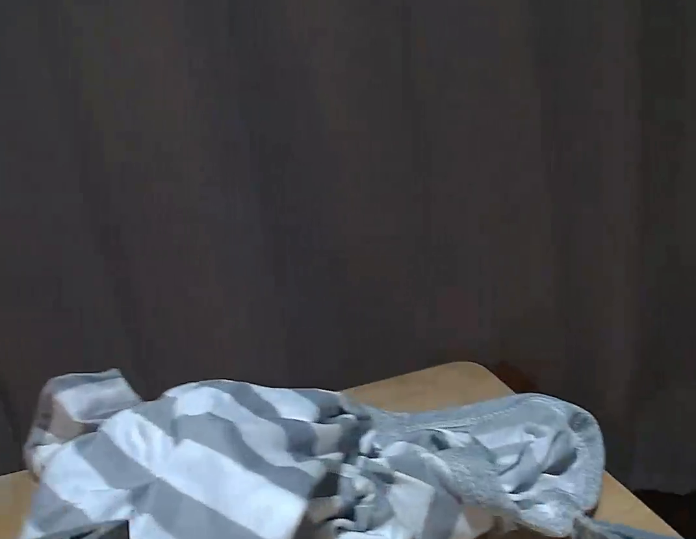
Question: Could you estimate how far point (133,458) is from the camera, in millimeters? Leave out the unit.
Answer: 235

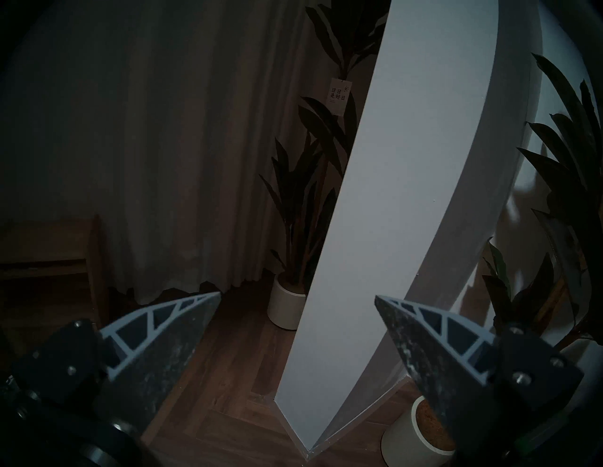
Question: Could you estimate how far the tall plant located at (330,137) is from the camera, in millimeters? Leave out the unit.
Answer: 801

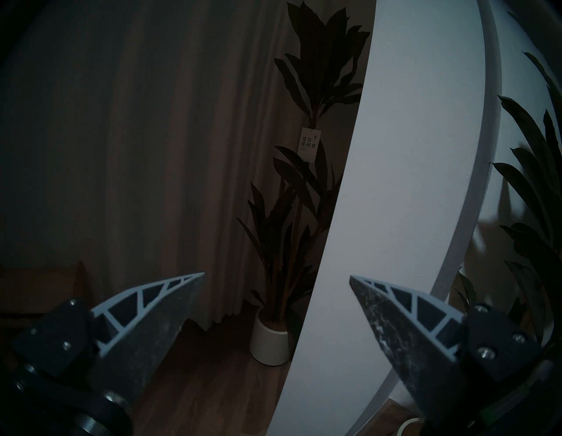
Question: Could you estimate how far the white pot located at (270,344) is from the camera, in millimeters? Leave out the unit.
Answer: 917

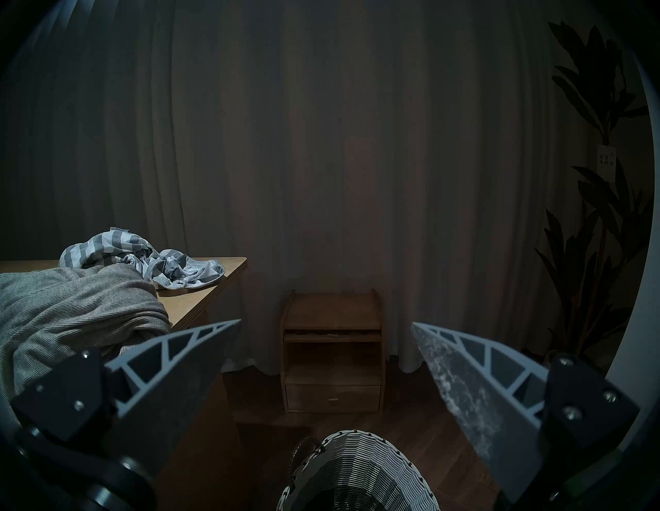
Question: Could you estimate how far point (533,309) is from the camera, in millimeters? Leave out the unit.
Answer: 1093

